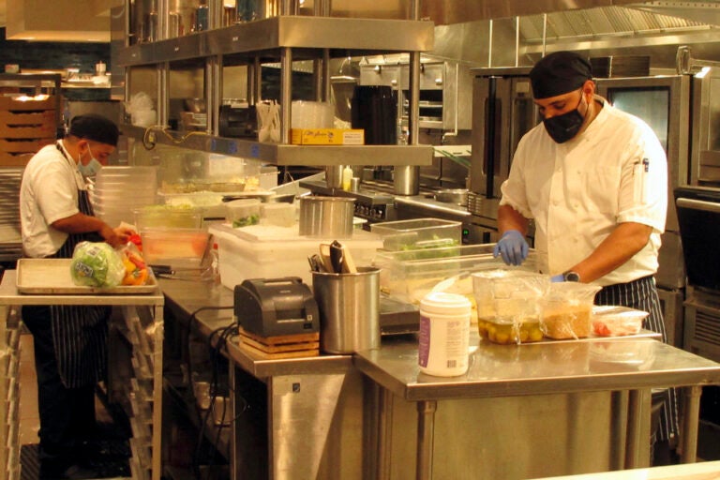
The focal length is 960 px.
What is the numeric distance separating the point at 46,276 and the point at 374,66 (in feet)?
17.9

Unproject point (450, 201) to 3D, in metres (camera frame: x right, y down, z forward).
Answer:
(0.67, -0.29, 7.11)

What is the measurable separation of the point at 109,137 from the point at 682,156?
9.65ft

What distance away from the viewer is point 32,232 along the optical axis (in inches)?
189

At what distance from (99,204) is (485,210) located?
7.98ft

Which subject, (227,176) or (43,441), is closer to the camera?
(43,441)

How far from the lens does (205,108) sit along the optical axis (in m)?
5.00

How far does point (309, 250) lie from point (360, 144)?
0.42 metres

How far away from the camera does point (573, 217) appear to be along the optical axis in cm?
364

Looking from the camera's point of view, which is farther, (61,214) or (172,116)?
(172,116)

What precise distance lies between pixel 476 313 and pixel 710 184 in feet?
7.41

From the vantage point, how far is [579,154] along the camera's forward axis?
361 cm

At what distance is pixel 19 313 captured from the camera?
3.61 metres

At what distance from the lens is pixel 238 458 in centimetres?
309

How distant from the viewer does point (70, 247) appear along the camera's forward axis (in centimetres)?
488

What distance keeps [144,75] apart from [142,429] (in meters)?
3.02

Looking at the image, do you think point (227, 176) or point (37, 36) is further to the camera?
point (37, 36)

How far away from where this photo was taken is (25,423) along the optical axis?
214 inches

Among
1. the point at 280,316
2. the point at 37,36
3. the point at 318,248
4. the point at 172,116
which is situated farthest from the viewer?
the point at 37,36

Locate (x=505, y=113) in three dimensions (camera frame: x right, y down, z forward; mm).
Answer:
(916, -792, 6059)

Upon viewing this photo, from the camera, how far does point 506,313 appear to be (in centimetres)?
286

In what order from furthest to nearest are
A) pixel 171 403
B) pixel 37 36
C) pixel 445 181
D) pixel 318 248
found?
pixel 37 36
pixel 445 181
pixel 171 403
pixel 318 248

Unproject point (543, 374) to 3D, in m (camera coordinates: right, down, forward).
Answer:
(0.49, 0.36, 2.58)
